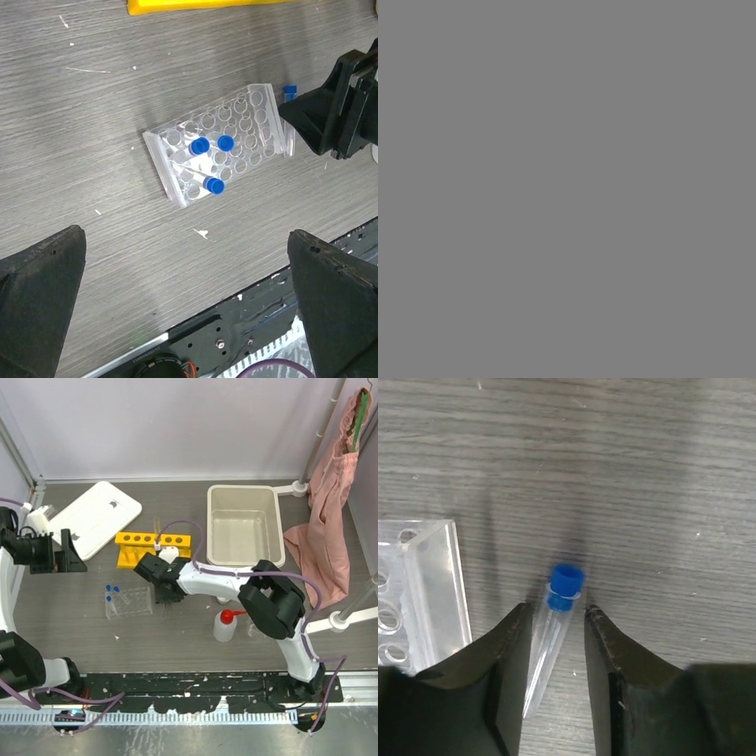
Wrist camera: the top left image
(1) How long is the tray seen at (172, 157) (centimetres)? Just the number.
Solution: 14
(2) Tell me if the tray seen at (172, 157) would slide into a 6 cm opening without touching the sides.
Solution: No
(3) How much distance separates the camera from the tray seen at (172, 157) (centimetres)? Just the number.
Solution: 31
